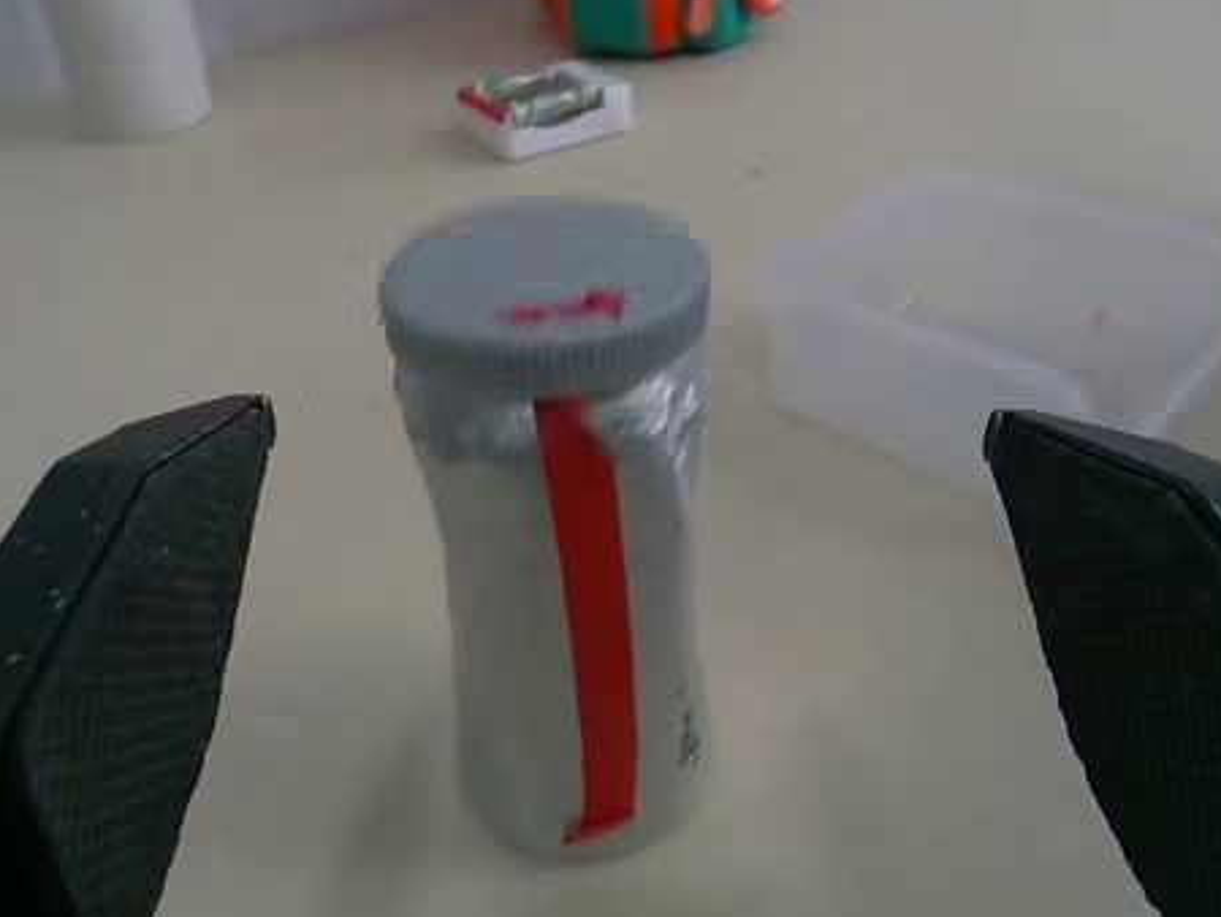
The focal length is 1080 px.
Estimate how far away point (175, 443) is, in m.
0.082
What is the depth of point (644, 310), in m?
0.154
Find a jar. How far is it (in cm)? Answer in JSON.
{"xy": [552, 562], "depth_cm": 16.6}
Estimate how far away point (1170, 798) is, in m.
0.074
